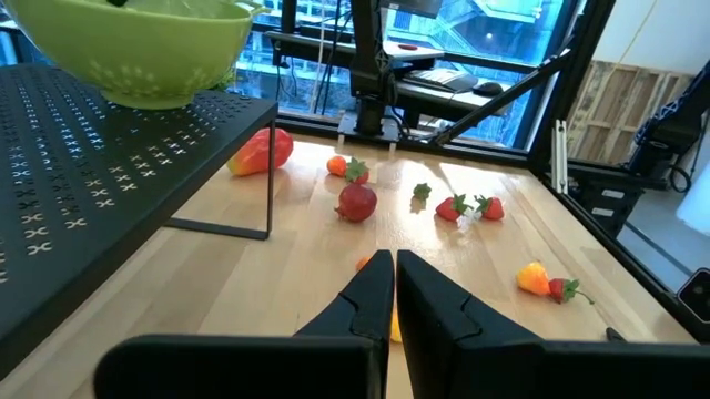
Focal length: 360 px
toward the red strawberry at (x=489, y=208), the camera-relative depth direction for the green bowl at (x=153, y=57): farther
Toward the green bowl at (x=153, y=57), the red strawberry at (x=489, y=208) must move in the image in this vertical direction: up.
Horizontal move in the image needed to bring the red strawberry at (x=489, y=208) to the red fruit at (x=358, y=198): left.
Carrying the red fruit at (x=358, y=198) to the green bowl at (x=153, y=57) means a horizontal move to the left in the frame.
